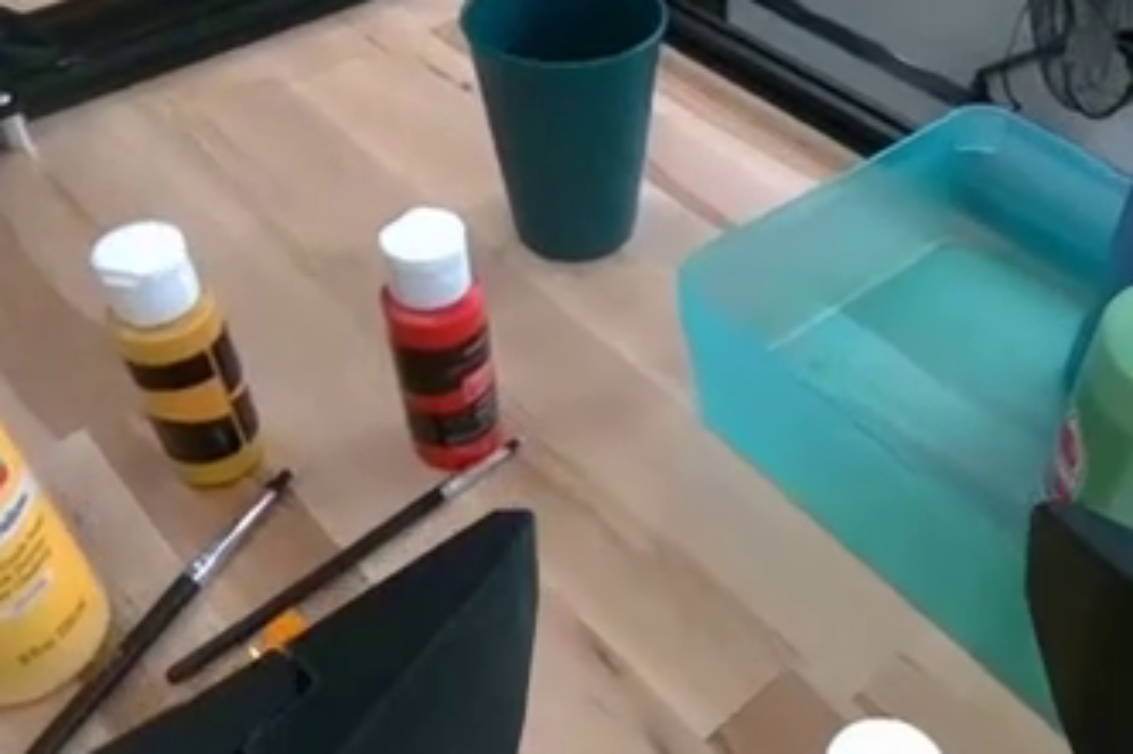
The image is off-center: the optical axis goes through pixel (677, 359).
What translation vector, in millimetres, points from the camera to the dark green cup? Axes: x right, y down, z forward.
(-58, -143, 479)
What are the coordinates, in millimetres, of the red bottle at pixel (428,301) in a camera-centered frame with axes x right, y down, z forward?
(-87, -17, 355)
